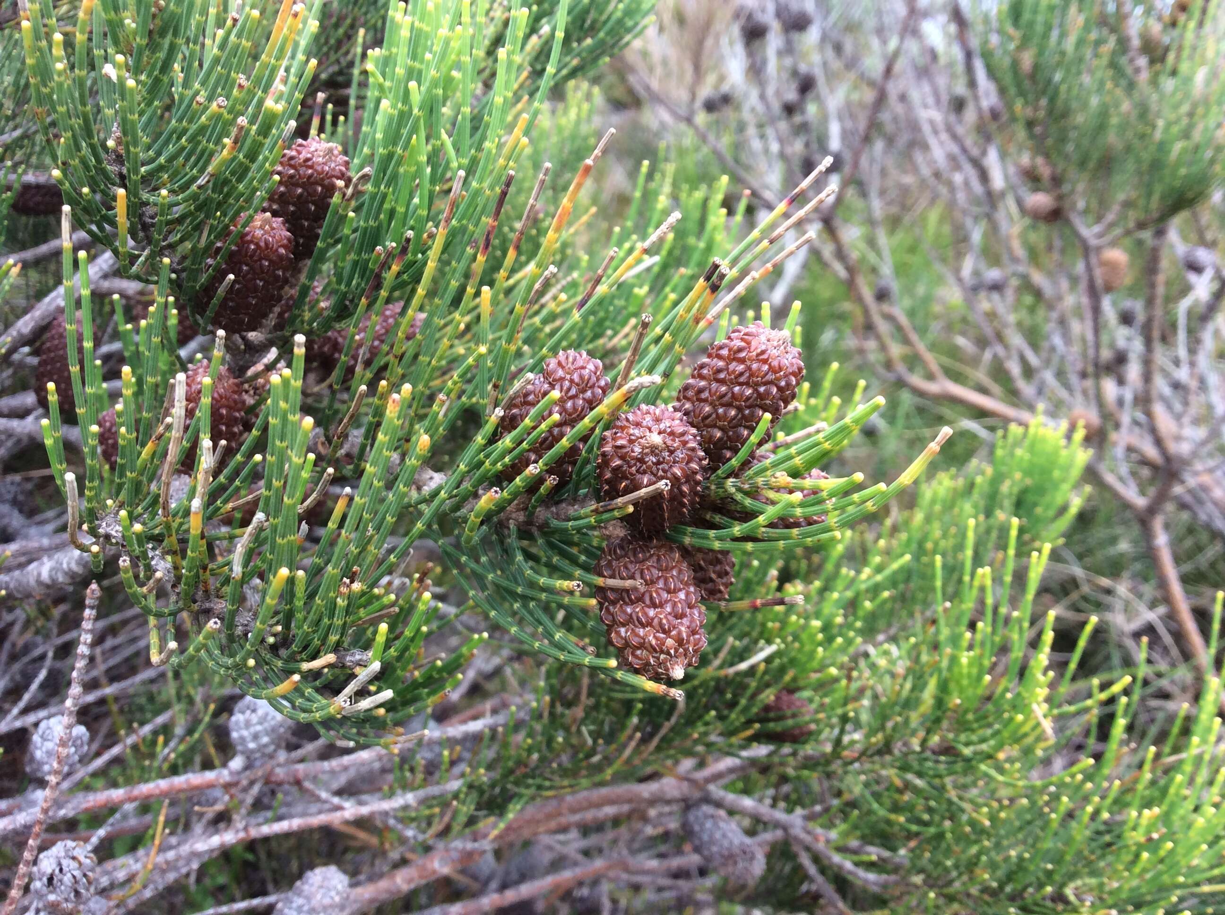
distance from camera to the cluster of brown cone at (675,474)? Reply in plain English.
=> Maybe 165 mm.
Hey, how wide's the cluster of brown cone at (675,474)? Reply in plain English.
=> Best guess: 54 mm.
